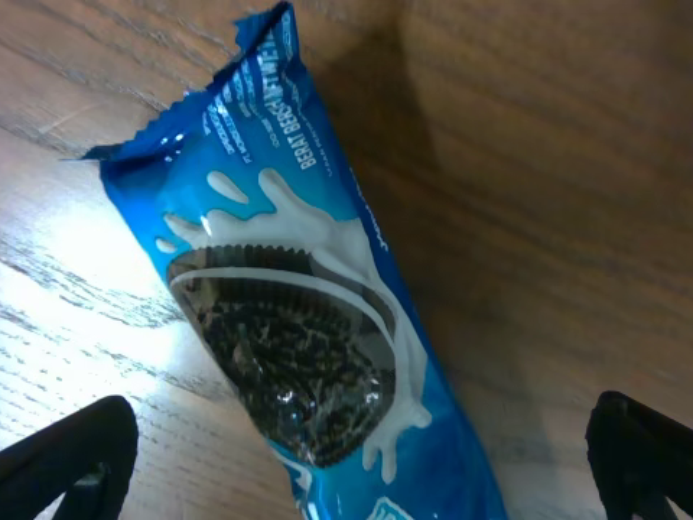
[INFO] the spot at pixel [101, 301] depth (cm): 12.6
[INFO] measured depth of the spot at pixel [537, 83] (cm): 10.9
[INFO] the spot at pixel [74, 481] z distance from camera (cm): 7.8
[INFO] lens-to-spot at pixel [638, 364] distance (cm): 12.7
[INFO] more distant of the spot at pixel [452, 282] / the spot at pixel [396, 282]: spot at pixel [452, 282]
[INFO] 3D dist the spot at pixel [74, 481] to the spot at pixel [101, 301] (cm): 5.8
